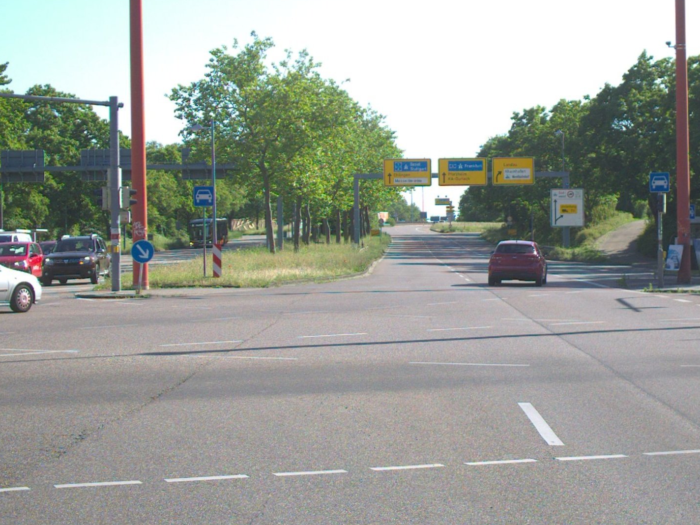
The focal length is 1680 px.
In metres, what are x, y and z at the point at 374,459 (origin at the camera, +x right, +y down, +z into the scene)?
(0.17, 1.38, 11.87)

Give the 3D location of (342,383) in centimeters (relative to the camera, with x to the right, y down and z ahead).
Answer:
(-8, 125, 1752)

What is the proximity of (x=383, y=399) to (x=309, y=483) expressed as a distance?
523 cm

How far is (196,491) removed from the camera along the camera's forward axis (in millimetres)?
10431

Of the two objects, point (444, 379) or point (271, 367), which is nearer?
point (444, 379)

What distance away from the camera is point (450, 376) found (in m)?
18.5

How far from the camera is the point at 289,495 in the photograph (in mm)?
10232

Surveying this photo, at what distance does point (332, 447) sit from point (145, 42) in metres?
36.7

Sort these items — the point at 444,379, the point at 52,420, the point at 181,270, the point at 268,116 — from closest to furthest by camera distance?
the point at 52,420
the point at 444,379
the point at 181,270
the point at 268,116

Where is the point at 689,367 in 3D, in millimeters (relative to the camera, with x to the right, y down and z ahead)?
(3980, 1226, 19647)

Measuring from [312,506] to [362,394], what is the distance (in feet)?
21.3

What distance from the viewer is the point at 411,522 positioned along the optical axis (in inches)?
367

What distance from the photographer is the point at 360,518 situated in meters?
9.51

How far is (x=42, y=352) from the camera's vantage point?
2193 centimetres

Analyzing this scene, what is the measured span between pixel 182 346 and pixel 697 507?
14.1 metres

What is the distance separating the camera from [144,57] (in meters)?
48.0

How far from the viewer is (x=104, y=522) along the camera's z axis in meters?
9.35

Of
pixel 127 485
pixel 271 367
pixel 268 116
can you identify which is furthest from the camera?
pixel 268 116

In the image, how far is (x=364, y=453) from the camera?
12.2 m

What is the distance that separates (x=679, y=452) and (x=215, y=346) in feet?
38.9

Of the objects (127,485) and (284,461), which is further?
(284,461)

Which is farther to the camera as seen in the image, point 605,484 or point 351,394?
point 351,394

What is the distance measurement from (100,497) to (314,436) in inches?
120
